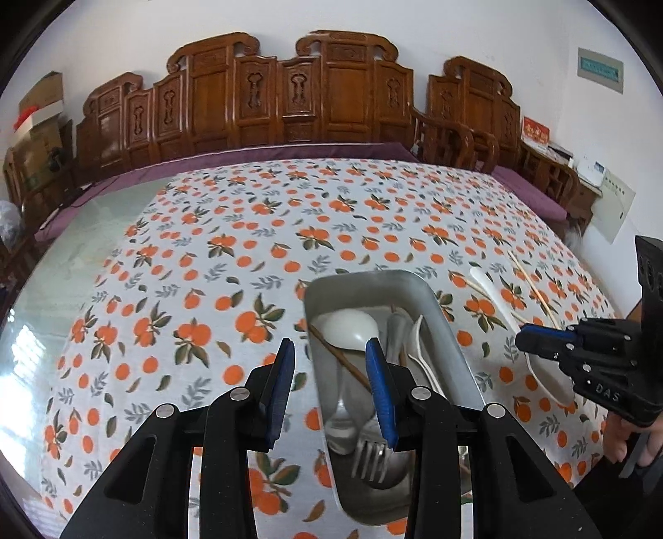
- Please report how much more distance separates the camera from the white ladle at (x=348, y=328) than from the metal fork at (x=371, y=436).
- 5.9 centimetres
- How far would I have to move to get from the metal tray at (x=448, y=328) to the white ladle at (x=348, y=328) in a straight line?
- 9.2 centimetres
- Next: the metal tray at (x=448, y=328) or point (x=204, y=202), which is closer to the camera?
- The metal tray at (x=448, y=328)
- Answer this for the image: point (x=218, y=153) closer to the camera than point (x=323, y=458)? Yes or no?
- No
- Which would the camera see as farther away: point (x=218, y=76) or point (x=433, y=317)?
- Point (x=218, y=76)
